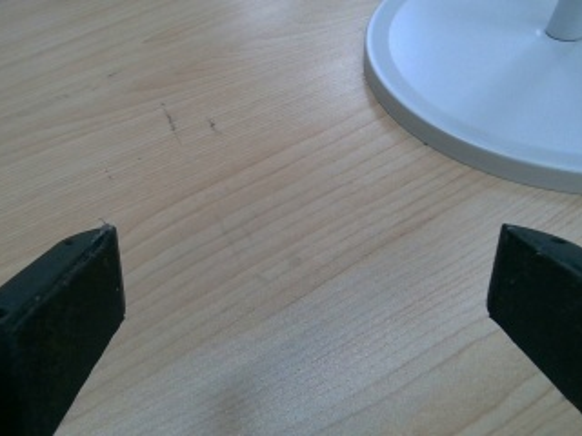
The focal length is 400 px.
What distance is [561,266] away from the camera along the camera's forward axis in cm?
7.8

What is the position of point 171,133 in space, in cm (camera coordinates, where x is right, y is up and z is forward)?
(-6.9, 4.9, 22.5)

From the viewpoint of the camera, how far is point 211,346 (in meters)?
0.152

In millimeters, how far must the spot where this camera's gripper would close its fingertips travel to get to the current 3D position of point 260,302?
56

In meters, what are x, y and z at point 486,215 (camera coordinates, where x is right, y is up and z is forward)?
(0.084, 0.001, 0.175)

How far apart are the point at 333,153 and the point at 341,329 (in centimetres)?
9.2

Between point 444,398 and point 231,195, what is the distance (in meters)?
0.123

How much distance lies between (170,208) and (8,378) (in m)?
0.142

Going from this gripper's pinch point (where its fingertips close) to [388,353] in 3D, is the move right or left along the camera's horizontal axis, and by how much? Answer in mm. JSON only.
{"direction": "right", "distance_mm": 34}

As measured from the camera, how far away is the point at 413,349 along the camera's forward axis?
5.73 inches

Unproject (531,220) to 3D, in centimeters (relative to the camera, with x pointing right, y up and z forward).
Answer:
(10.0, -0.1, 17.2)

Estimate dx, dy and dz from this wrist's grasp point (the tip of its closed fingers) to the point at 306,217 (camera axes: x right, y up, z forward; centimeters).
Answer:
(0.6, 0.8, 6.9)

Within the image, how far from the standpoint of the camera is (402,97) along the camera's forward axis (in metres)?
0.207

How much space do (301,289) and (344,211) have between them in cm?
4.3

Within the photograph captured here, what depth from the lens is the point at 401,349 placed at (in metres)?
0.146

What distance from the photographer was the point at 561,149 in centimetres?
18.0

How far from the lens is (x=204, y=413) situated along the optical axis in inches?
5.43

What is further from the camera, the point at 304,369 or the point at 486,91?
the point at 486,91

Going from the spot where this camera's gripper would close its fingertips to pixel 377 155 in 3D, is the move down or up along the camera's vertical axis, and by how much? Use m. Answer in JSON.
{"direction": "up", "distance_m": 0.039}

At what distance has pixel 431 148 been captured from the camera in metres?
0.200

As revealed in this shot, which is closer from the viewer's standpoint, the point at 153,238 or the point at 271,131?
the point at 153,238

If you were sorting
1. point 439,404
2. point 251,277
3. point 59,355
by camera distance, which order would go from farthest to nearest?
point 251,277, point 439,404, point 59,355

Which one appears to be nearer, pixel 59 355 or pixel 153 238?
pixel 59 355

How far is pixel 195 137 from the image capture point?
22.1cm

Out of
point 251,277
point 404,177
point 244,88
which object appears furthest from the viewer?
point 244,88

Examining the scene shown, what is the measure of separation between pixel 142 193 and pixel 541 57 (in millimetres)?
220
